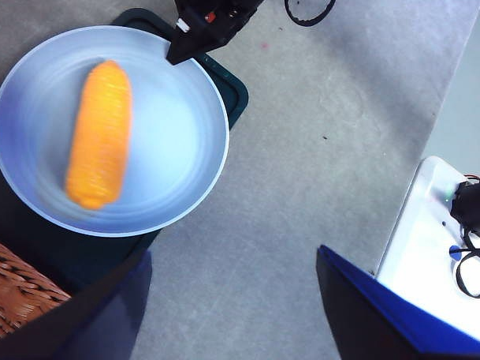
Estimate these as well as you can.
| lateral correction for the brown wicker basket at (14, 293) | Left |
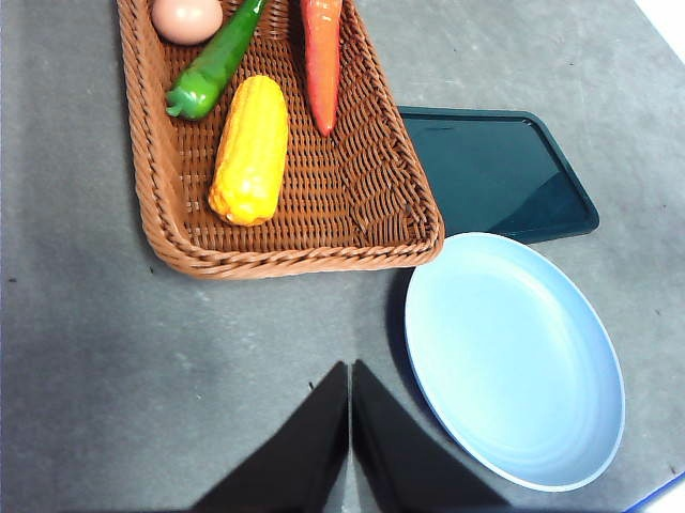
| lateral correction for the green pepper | Left |
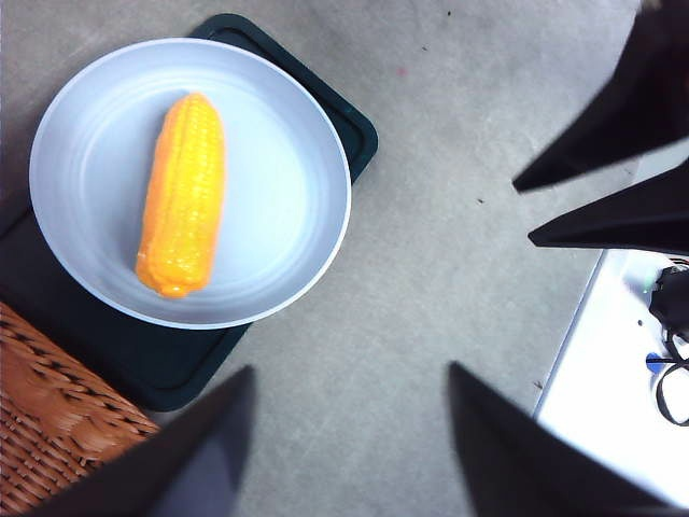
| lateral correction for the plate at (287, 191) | Left |
